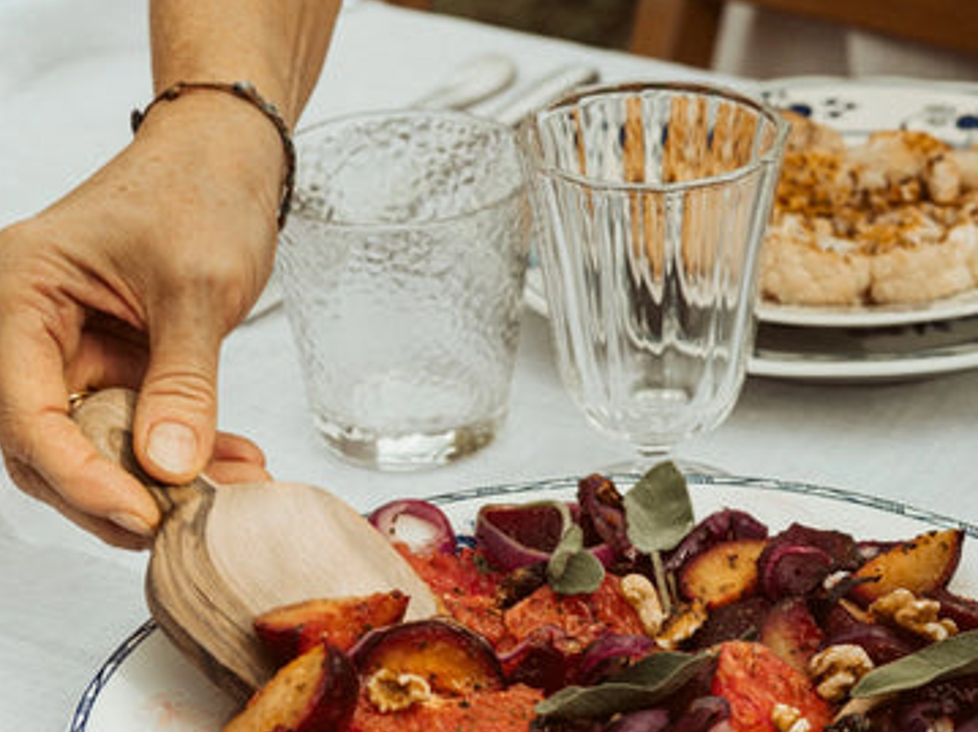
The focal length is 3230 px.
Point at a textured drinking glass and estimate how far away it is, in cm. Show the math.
Location: (652, 251)
Edge pixels: (652, 85), (652, 461)
Span in the image = 461 - 85 = 376 px
Actual span ≈ 12.4 cm
Distance from the camera = focal length * actual span / span in the image = 3230 * 12.4 / 376 = 106.5 cm
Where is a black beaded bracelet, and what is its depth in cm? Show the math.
Location: (246, 99)
Edge pixels: (175, 82), (295, 164)
Span in the image = sqrt((295 - 175)^2 + (164 - 82)^2) = 145 px
Actual span ≈ 4.9 cm
Distance from the camera = focal length * actual span / span in the image = 3230 * 4.9 / 145 = 109.2 cm
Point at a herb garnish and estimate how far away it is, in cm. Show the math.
Location: (627, 687)
Edge pixels: (540, 717), (712, 657)
Span in the image = sqrt((712 - 540)^2 + (717 - 657)^2) = 182 px
Actual span ≈ 5.0 cm
Distance from the camera = focal length * actual span / span in the image = 3230 * 5.0 / 182 = 88.7 cm
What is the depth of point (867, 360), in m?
1.143
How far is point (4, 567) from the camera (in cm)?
109.1
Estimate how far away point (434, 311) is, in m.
1.119
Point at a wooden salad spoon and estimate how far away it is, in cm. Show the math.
Location: (246, 553)
Edge pixels: (74, 420), (426, 616)
Span in the image = sqrt((426 - 74)^2 + (616 - 420)^2) = 403 px
Actual span ≈ 11.8 cm
Distance from the camera = focal length * actual span / span in the image = 3230 * 11.8 / 403 = 94.6 cm
